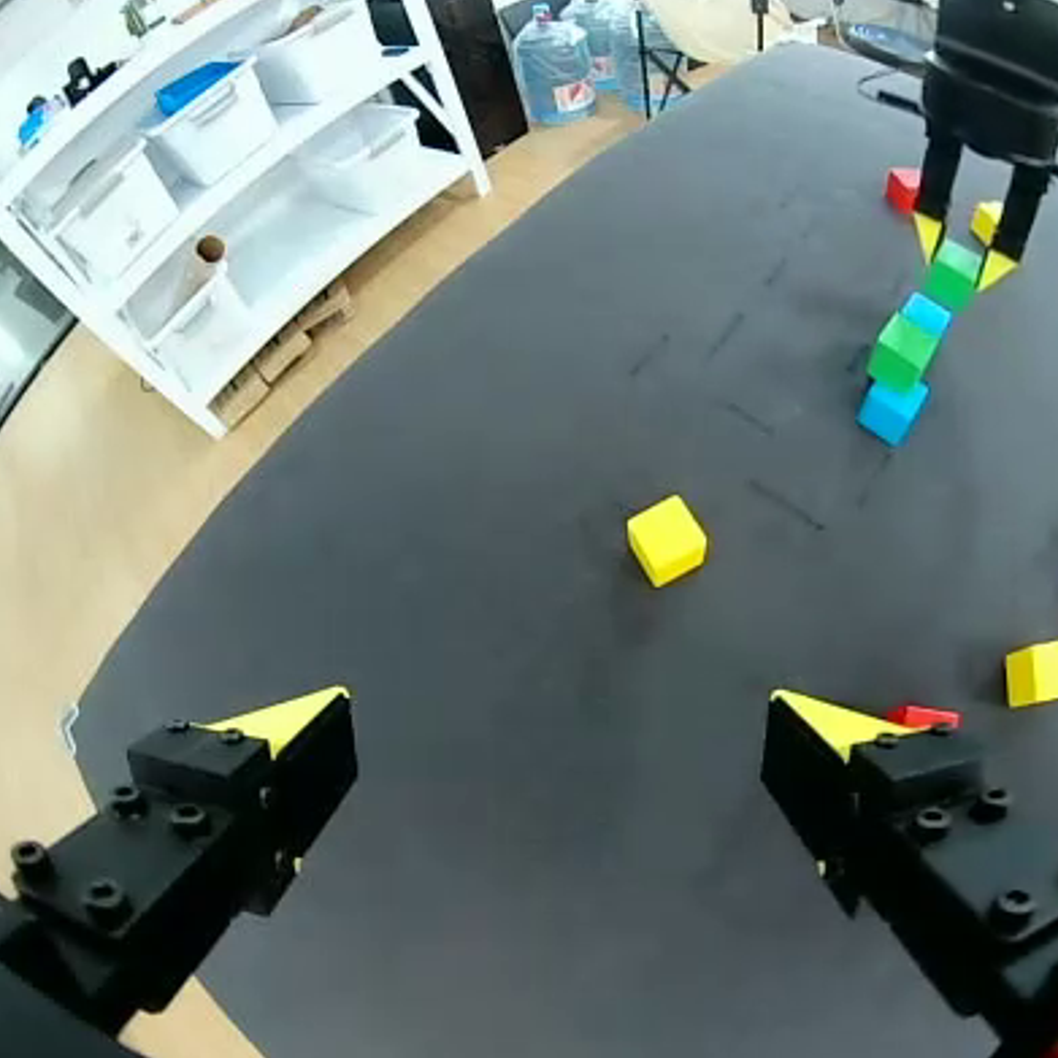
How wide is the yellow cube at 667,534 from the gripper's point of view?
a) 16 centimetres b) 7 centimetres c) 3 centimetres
c) 3 centimetres
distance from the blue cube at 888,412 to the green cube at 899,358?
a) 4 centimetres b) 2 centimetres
a) 4 centimetres
